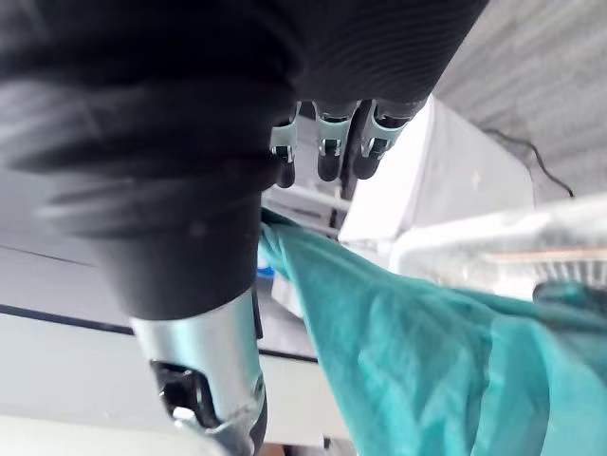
<question>camera to pixel (x=156, y=282) distance pls
(A) 9.3 cm
(B) 6.2 cm</question>
<answer>(B) 6.2 cm</answer>
<question>I need to know: is pixel (x=174, y=374) over 4.3 cm from the camera?
(A) Yes
(B) No</question>
<answer>(A) Yes</answer>
<question>What is the depth value of pixel (x=189, y=325)?
(A) 13.3 cm
(B) 6.6 cm
(C) 3.2 cm</question>
<answer>(B) 6.6 cm</answer>
<question>From this vantage point, how far off is pixel (x=444, y=183)?
(A) 21.8 cm
(B) 63.9 cm
(C) 37.4 cm</question>
<answer>(B) 63.9 cm</answer>
